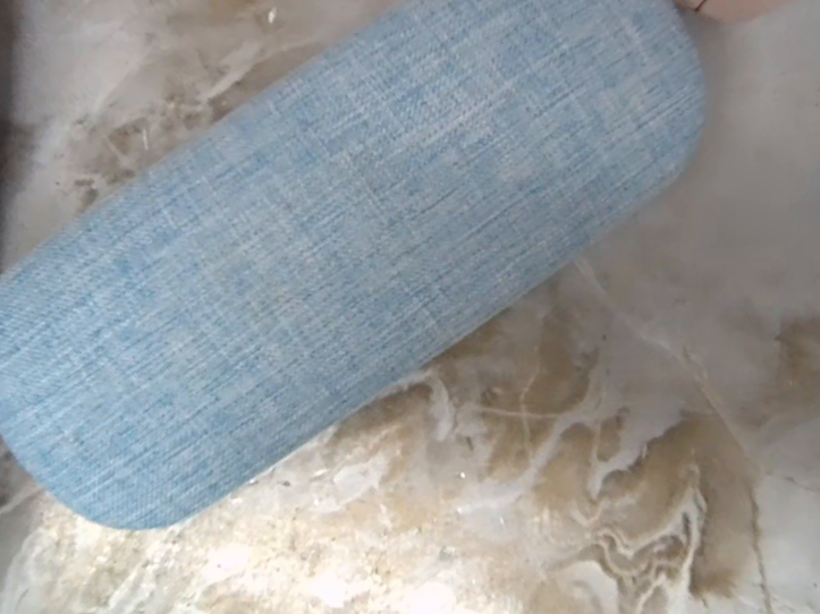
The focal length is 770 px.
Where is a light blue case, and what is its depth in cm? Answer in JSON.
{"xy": [412, 179], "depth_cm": 14.7}
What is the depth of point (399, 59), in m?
0.15
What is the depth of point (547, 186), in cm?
15.1
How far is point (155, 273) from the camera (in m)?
0.14
